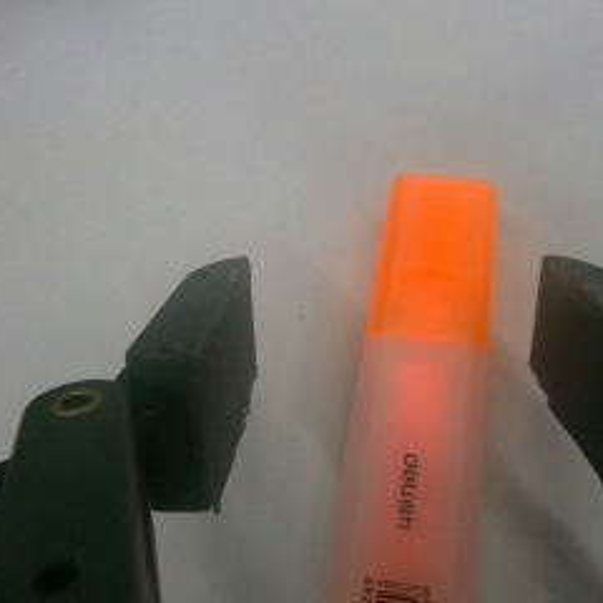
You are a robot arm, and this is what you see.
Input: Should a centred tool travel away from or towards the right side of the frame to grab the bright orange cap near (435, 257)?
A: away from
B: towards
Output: B
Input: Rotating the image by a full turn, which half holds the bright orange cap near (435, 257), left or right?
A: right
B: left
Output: A
